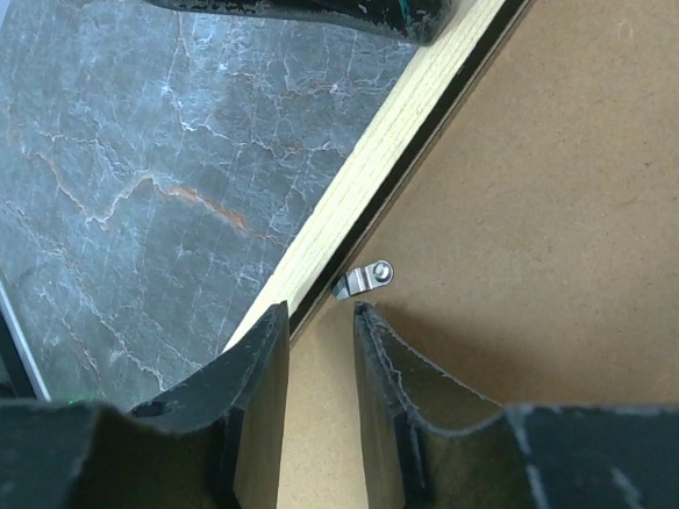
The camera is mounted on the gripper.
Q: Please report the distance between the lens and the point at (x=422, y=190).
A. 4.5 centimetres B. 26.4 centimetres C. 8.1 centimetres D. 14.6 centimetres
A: D
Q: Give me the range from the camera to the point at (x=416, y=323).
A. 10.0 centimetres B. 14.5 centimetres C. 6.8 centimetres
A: B
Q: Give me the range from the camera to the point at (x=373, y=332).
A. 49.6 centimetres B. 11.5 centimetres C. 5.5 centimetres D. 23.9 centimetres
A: B
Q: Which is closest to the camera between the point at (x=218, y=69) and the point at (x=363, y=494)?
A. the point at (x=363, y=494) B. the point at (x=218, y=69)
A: A
